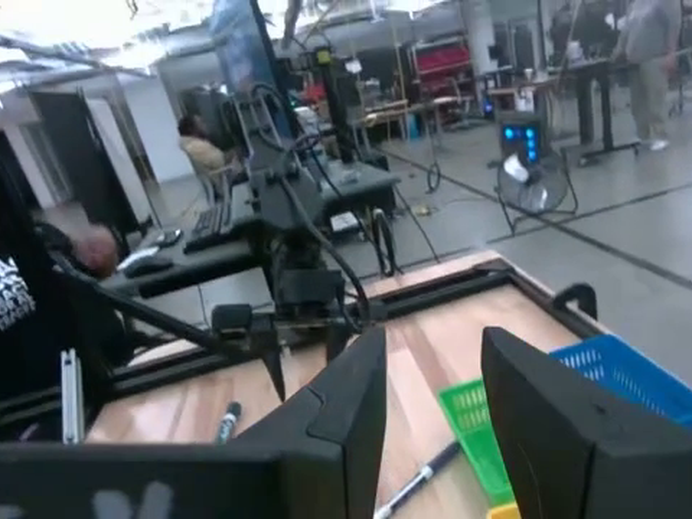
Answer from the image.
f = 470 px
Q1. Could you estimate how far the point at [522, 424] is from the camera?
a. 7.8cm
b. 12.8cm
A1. a. 7.8cm

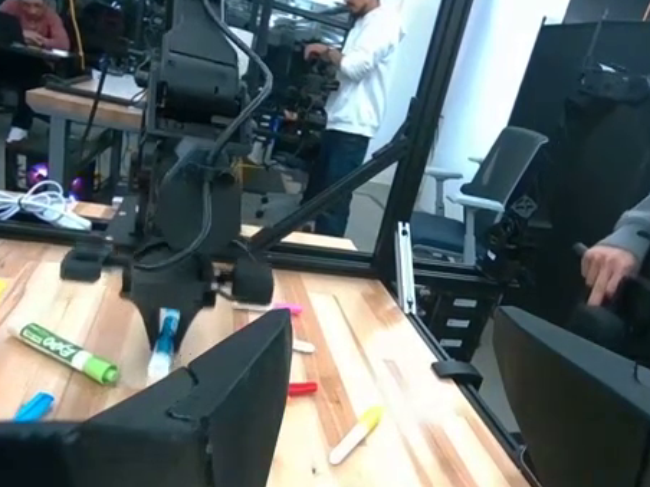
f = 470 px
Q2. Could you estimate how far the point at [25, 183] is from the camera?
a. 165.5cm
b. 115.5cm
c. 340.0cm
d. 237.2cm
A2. d. 237.2cm

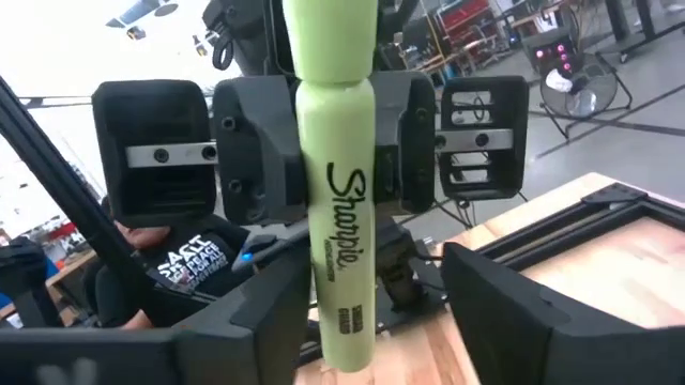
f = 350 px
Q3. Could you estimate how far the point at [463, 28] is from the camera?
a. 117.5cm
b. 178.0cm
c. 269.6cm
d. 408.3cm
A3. d. 408.3cm

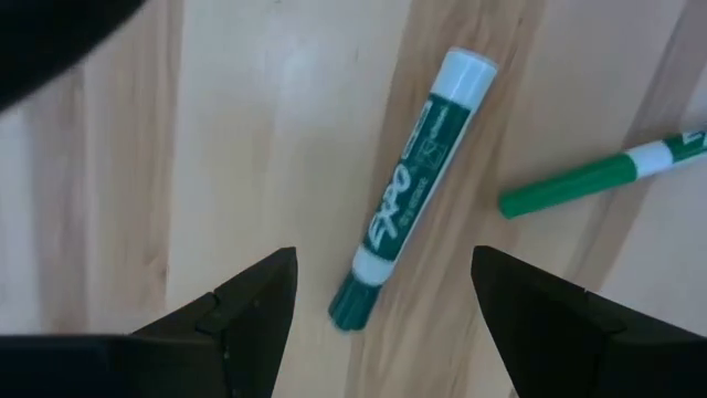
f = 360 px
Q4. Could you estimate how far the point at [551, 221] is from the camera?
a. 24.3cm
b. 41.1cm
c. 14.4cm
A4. c. 14.4cm

